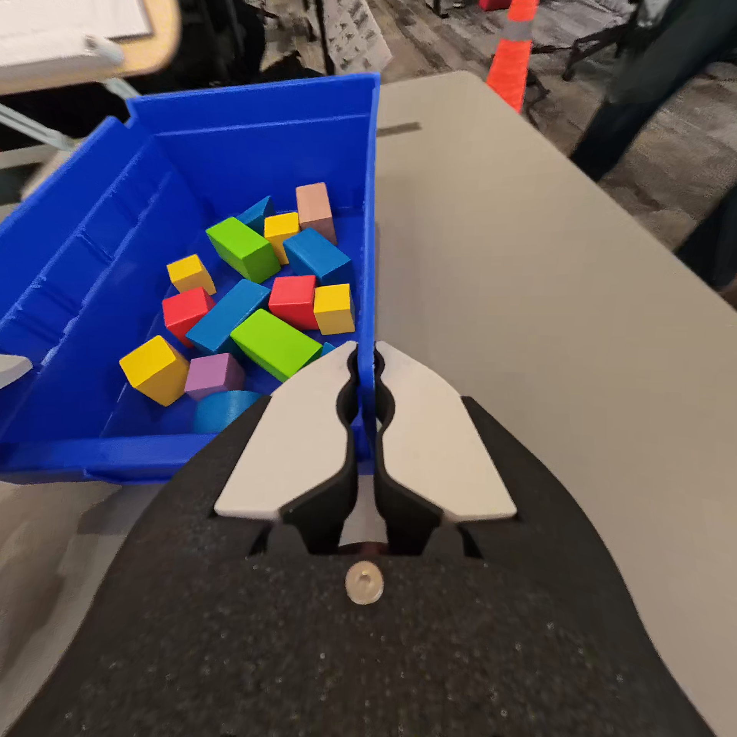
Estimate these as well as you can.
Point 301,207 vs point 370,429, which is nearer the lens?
Point 370,429
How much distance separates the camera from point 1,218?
Around 39.0cm
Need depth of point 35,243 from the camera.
Around 18.2cm
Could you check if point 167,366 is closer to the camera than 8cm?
Nope
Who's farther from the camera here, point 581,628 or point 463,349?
Point 463,349
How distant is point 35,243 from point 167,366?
Around 9.9cm
